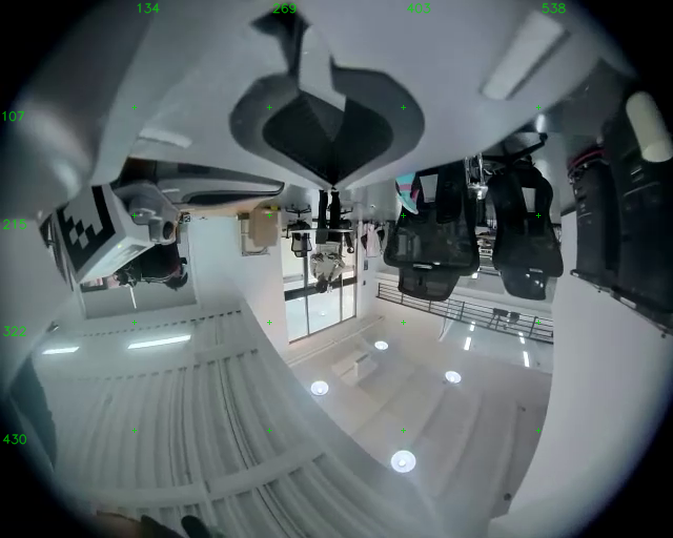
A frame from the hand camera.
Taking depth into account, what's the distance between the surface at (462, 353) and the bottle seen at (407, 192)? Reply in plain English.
Best guess: 6.31m.
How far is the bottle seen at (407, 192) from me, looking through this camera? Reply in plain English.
0.38m, roughly.
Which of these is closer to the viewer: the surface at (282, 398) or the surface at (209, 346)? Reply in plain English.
It's the surface at (282, 398).
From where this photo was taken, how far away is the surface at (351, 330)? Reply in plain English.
Roughly 6.05m from the viewpoint.
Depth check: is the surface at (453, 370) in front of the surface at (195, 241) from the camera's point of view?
No.
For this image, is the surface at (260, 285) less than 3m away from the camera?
No.
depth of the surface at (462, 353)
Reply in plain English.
Roughly 4.10m from the viewpoint.
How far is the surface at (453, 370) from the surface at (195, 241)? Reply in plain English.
8.41m
